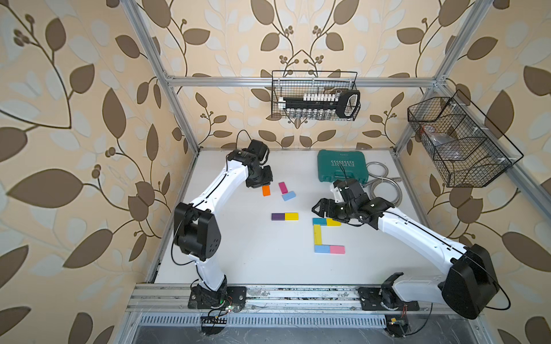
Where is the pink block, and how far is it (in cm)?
(334, 249), 85.2 cm
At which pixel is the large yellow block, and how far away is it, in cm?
(292, 216), 94.6 cm
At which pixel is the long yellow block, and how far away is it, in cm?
(318, 228), 91.9 cm
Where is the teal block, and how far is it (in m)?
(315, 221), 0.954 m
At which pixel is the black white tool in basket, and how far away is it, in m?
(346, 103), 0.852 m
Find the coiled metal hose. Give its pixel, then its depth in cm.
(387, 188), 104.7 cm
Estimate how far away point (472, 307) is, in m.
0.403
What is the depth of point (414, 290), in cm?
56.4
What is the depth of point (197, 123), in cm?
114.2
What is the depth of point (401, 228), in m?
0.515
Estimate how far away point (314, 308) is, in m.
0.736
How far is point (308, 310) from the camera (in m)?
0.725
